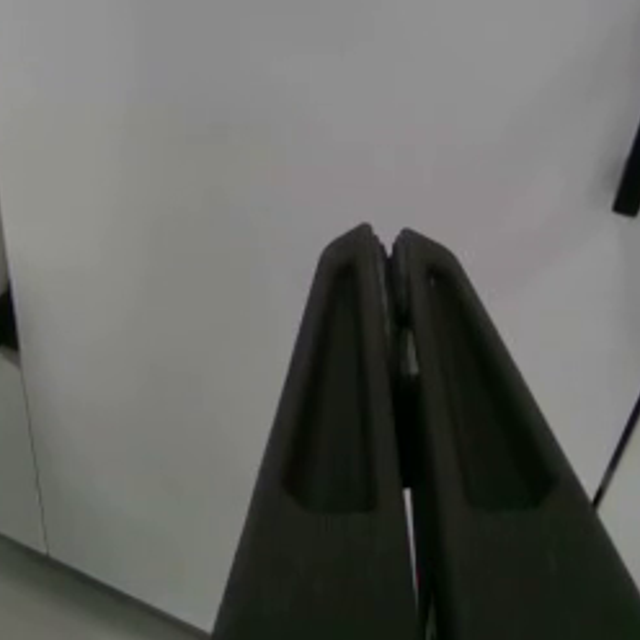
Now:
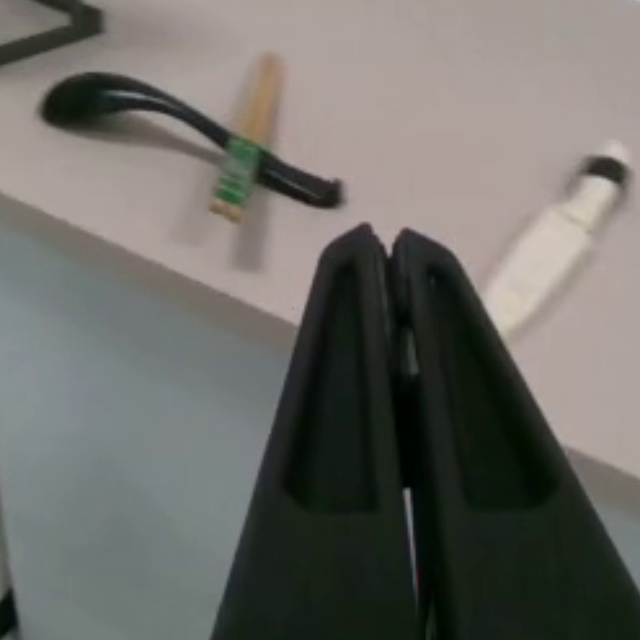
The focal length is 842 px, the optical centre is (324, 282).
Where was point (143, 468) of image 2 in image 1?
out of view
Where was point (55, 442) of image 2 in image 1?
out of view
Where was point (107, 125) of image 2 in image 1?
out of view
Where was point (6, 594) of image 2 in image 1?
[1, 290]
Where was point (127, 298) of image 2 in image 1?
out of view
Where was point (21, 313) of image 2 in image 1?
out of view
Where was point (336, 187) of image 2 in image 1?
out of view
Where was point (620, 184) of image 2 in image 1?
out of view
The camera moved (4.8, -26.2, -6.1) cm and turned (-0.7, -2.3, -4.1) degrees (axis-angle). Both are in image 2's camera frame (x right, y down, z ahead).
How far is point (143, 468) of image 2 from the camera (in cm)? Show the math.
Match in image 1: out of view, so can't triangulate
Depth by eye ≈ 47.5 cm
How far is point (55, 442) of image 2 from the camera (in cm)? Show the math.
Match in image 1: out of view, so can't triangulate
Depth by eye ≈ 50.5 cm
